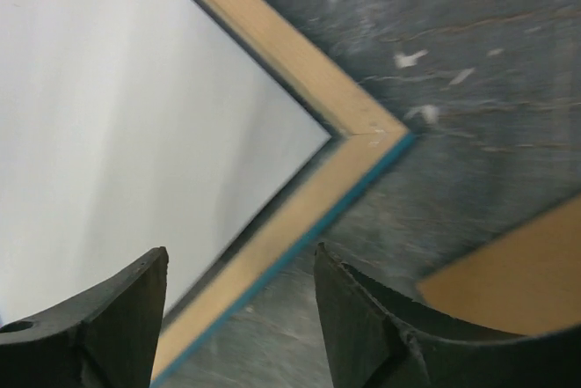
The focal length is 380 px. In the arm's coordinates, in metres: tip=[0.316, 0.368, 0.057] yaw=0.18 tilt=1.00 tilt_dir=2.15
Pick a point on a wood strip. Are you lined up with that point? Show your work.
Wood strip: at (534, 285)
Where the gripper would land, going straight down: (272, 249)
Error right in the image ≈ 0.098 m
Error up in the image ≈ -0.011 m
Image right, in the arm's axes = (cos(yaw), sin(yaw)) = (cos(0.18), sin(0.18)) = (0.984, 0.179)
Image up, in the arm's axes = (-sin(yaw), cos(yaw)) = (-0.179, 0.984)
Move = error right × image right + error up × image up = 0.098 × (0.984, 0.179) + (-0.011) × (-0.179, 0.984) = (0.098, 0.007) m
Goal = tip + move = (0.316, 0.368) + (0.098, 0.007) = (0.414, 0.375) m
Length of the move = √(0.098² + 0.007²) = 0.098 m
Lined up (within 0.02 m)? 0.098 ≥ 0.02, so no
